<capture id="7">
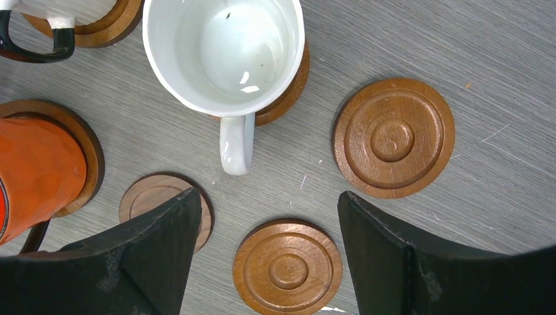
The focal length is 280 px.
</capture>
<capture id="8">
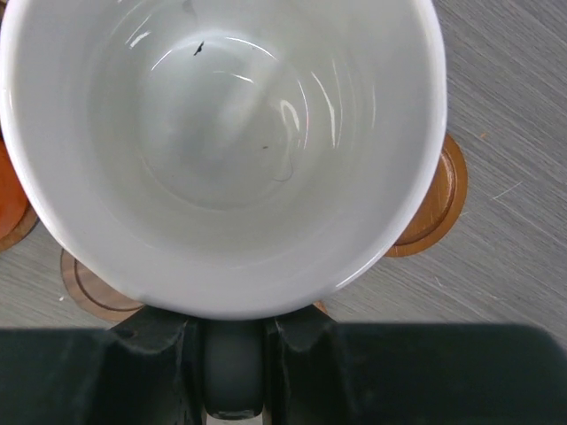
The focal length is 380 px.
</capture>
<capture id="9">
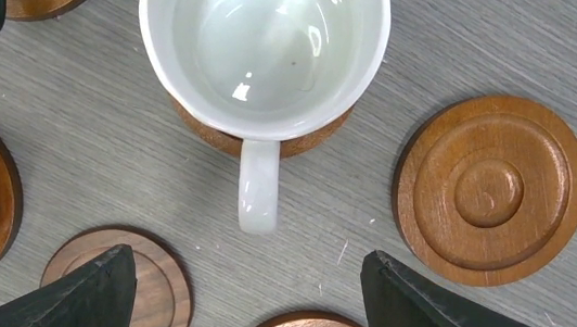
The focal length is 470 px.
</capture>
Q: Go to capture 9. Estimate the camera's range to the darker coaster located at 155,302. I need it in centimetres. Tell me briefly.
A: It's 26.5cm away.
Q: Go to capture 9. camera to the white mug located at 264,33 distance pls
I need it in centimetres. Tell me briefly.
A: The camera is 25.0cm from the white mug located at 264,33.
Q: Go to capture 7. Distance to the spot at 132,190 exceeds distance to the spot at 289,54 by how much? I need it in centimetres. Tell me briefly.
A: About 9.0cm further away.
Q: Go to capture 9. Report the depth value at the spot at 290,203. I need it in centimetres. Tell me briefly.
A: 27.3cm or so.
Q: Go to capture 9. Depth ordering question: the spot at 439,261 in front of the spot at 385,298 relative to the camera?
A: no
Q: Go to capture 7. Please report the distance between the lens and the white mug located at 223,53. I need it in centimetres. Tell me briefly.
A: About 23.9cm.
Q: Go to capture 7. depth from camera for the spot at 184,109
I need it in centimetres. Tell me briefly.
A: It's about 25.5cm away.
